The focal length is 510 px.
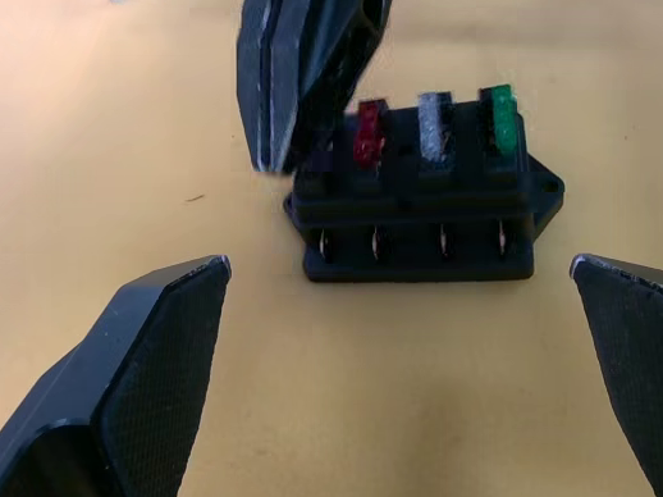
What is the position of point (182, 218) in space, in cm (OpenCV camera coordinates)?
(-4.9, -1.0, 16.9)

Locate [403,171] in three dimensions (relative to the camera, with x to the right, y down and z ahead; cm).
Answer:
(1.9, -2.0, 12.9)

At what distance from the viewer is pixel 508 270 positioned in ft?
0.432

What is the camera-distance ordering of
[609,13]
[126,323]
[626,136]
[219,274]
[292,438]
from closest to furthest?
1. [126,323]
2. [219,274]
3. [292,438]
4. [626,136]
5. [609,13]

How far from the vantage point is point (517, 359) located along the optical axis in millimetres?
124

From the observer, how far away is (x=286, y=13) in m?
0.111

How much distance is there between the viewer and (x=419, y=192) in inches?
4.94

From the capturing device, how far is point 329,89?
117mm

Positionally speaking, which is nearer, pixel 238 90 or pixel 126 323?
pixel 126 323

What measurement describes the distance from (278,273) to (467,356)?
0.195 ft

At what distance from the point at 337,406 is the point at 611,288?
7.0 centimetres

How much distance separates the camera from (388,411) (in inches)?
4.83

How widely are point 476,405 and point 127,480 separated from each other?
8.2 centimetres

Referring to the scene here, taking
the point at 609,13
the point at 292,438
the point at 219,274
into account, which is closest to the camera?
the point at 219,274

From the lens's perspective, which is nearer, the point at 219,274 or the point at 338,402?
the point at 219,274

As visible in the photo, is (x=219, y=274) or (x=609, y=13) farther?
(x=609, y=13)

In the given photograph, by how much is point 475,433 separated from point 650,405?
0.047 metres

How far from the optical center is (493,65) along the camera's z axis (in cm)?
18.2

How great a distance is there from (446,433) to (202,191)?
11.0 cm

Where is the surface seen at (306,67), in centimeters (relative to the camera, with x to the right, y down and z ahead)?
(-0.5, -4.0, 11.1)

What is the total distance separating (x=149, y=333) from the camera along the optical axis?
7.0 cm

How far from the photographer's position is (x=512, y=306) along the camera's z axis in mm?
132
